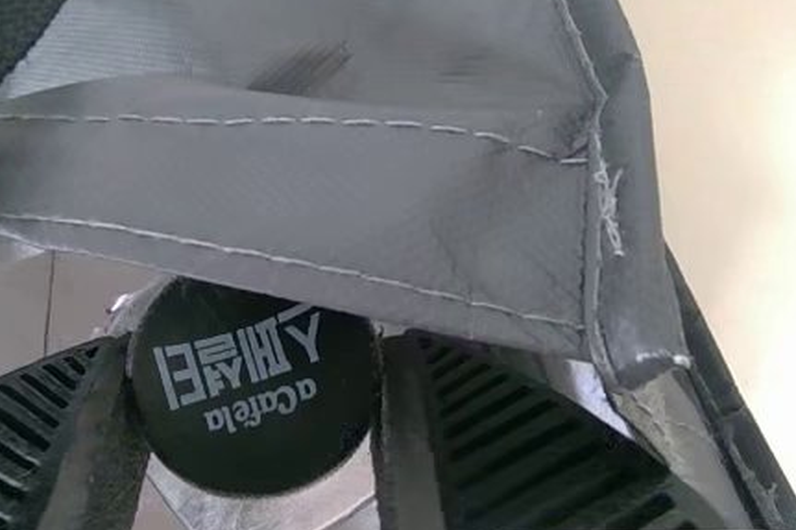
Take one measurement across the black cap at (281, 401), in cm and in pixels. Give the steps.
Actual span ≈ 3.6 cm
Edge pixels: (131, 371), (368, 419)
Apparent span = √((368 - 131)² + (419 - 371)²) = 242 px
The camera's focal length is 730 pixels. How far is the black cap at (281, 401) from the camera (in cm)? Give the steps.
Distance from the camera = focal length · actual span / apparent span = 730 · 3.6 / 242 = 10.9 cm
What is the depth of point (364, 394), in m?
0.109
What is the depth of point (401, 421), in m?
0.094
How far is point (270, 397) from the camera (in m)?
0.108
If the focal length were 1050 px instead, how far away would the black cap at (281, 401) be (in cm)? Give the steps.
Distance from the camera = focal length · actual span / apparent span = 1050 · 3.6 / 242 = 15.6 cm
